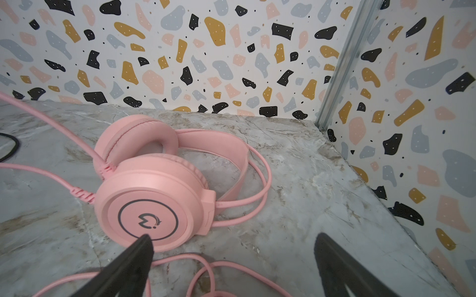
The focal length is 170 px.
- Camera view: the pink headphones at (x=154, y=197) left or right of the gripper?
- left
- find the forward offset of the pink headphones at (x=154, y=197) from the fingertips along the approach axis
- 5 centimeters
